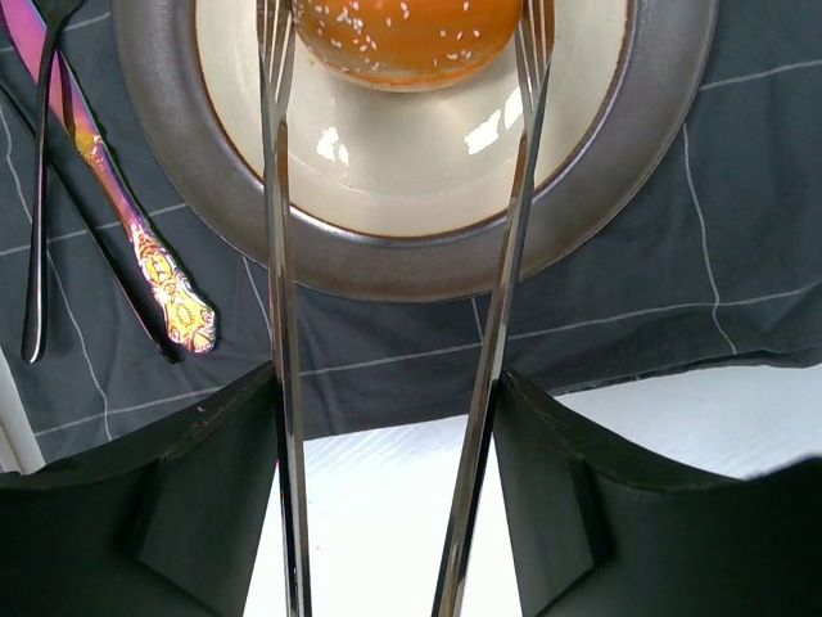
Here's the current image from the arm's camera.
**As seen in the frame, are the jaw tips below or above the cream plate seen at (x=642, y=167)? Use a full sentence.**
The jaw tips appear below the cream plate seen at (x=642, y=167) in the frame.

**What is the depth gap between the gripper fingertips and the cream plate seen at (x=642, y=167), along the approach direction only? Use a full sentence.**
Looking down the gripper's axis, the fingertips are behind the cream plate by 7.6cm.

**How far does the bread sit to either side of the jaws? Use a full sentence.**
Laterally, the bread lies away from the gripper tips by 0.5cm right.

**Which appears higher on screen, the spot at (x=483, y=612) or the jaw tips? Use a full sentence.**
In the camera image, the jaw tips appear higher than the spot at (x=483, y=612).

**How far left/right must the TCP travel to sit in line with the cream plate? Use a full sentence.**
The horizontal offset in the image from the tool tip to the cream plate is 9.1cm right.

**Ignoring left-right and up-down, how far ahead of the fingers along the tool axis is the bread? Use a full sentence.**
Only counting the approach direction, the bread is forward of the fingertip plane by 8.5cm.

